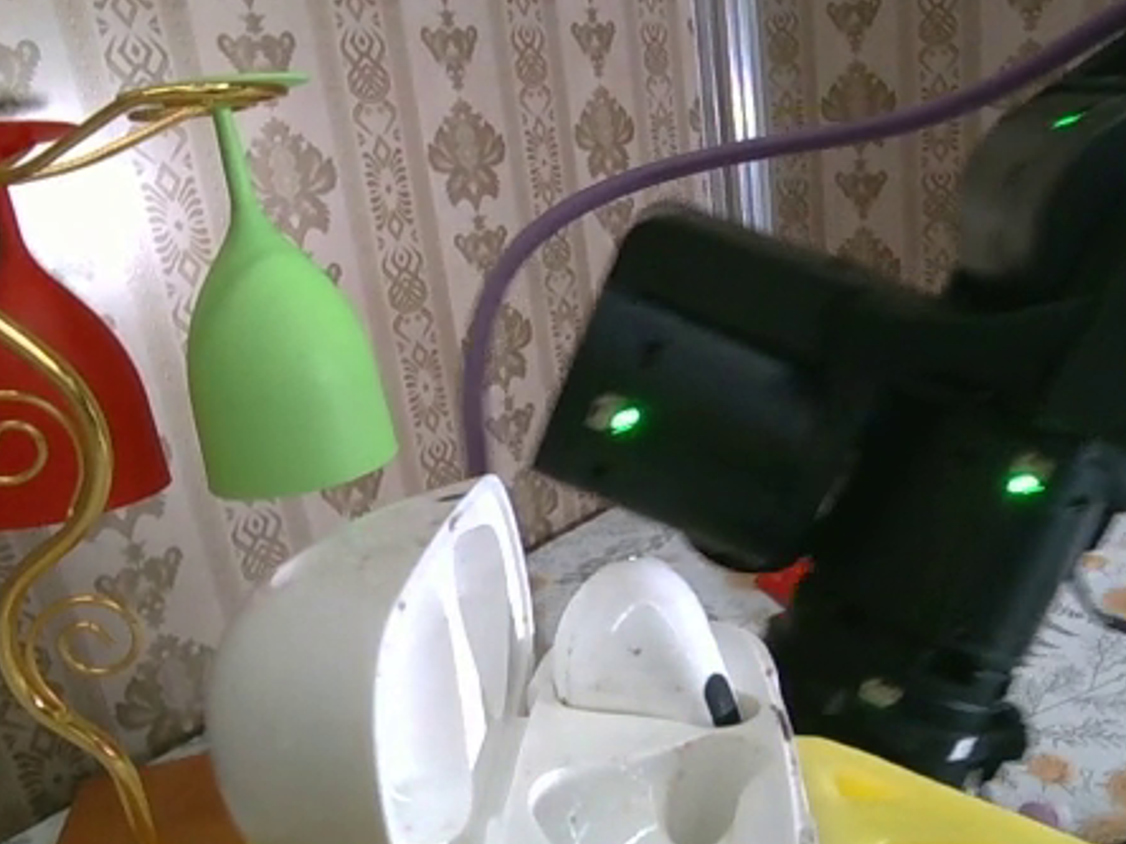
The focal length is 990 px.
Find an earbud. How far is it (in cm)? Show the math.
Position in the image: (632, 652)
Edge pixels: (559, 625), (720, 648)
Size in the image = √((720 − 559)² + (648 − 625)²) = 163 px
True size ≈ 1.3 cm
Distance = focal length × true size / size in the image = 990 × 1.3 / 163 = 7.9 cm
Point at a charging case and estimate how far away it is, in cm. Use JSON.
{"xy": [409, 771], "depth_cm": 5.6}
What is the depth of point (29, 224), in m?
0.486
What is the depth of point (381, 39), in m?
0.624
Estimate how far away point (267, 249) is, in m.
0.412
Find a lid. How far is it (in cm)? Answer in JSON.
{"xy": [368, 683], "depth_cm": 5.3}
